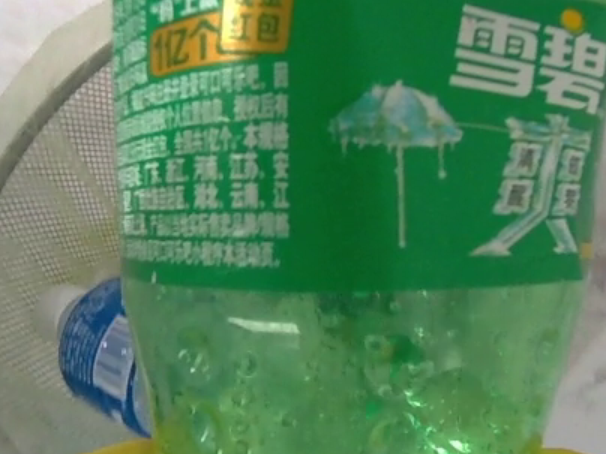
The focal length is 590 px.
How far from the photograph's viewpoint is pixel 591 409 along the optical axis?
0.404m

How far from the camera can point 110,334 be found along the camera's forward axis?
9.33 inches

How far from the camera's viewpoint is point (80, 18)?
0.315m

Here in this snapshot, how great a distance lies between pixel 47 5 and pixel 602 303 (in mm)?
595

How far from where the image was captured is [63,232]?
326 mm

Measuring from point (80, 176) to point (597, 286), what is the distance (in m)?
0.377

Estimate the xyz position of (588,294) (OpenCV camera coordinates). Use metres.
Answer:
(0.223, 0.053, 0.445)

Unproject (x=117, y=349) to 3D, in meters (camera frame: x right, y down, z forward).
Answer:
(-0.072, 0.048, 0.232)

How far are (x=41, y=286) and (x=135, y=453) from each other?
0.808 ft

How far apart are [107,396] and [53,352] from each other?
74 mm

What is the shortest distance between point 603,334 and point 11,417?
0.392m

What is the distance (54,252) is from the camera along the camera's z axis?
12.59 inches

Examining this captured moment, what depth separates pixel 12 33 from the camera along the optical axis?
0.675 metres

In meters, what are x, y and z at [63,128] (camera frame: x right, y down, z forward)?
(-0.125, -0.052, 0.320)

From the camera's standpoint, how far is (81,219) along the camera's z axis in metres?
0.337

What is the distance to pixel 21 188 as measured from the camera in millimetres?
307

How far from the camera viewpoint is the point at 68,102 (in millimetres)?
318
